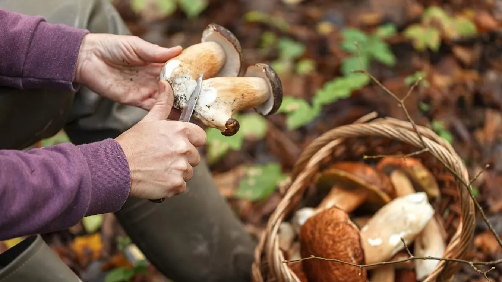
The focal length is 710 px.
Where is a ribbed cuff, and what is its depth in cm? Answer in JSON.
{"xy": [106, 176], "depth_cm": 79.2}
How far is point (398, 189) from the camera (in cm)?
110.8
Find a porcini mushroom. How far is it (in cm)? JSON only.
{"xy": [231, 97], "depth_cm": 92.1}
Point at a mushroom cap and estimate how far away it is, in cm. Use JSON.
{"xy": [359, 180], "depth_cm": 106.4}
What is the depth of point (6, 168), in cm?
73.9
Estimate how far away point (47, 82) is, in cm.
92.9
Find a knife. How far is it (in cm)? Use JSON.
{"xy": [189, 111], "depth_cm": 90.4}
